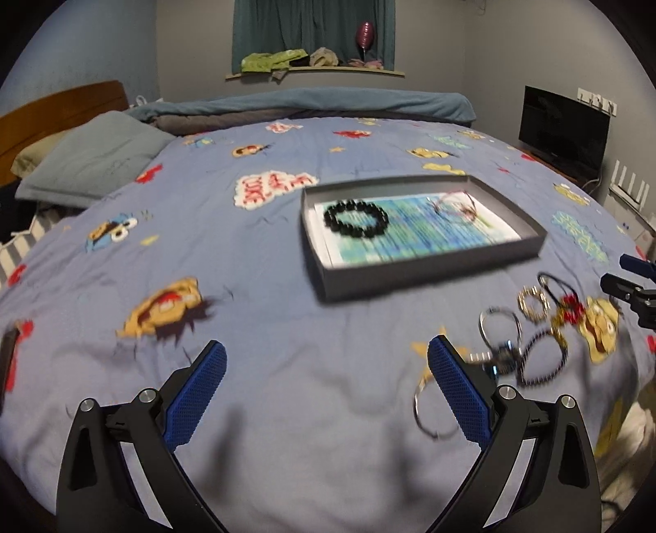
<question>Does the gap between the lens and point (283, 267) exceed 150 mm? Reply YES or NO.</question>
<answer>YES.</answer>
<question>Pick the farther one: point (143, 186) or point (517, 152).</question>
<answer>Looks like point (517, 152).</answer>
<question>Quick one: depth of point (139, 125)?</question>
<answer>738 mm, roughly.</answer>
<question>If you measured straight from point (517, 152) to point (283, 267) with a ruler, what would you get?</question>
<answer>My estimate is 1031 mm.</answer>
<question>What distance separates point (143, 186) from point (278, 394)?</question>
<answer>I'd say 577 mm.</answer>
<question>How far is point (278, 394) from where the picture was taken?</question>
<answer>Roughly 153 mm.</answer>
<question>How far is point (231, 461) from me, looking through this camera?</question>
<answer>Somewhere near 116 mm.</answer>
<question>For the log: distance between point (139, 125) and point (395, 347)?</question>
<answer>Around 1256 mm, point to point.</answer>
